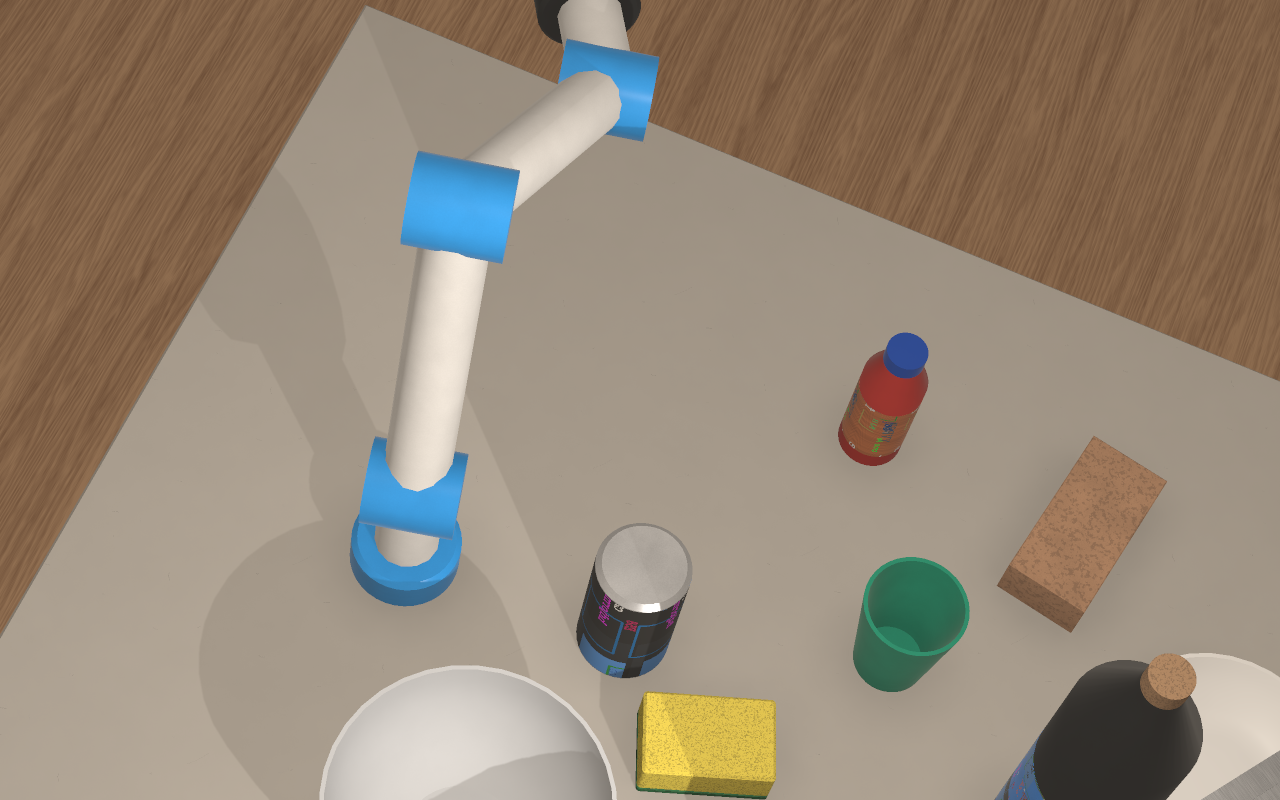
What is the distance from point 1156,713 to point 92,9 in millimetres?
1723

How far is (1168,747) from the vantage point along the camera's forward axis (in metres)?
1.671

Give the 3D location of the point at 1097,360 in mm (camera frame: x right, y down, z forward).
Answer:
(351, -30, 2109)

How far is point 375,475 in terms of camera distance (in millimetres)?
1825

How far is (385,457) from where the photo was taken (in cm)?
183.1

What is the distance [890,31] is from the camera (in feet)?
10.214

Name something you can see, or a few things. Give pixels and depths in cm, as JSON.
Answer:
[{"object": "cup", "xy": [908, 621], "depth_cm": 196.2}, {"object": "can", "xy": [633, 600], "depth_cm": 182.6}]

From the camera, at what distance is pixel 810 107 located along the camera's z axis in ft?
10.001

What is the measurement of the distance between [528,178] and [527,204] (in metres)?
0.376

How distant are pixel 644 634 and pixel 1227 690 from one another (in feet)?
1.429

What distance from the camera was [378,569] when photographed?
75.09 inches

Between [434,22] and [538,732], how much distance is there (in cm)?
134.8

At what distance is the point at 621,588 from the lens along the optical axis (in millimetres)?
1829

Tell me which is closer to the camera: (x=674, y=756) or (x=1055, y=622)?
(x=674, y=756)

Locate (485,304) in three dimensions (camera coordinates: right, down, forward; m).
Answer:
(-0.116, -0.072, 2.061)

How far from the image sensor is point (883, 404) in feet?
6.427

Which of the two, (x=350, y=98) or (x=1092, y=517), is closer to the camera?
(x=1092, y=517)

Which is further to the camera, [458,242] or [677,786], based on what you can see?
[677,786]
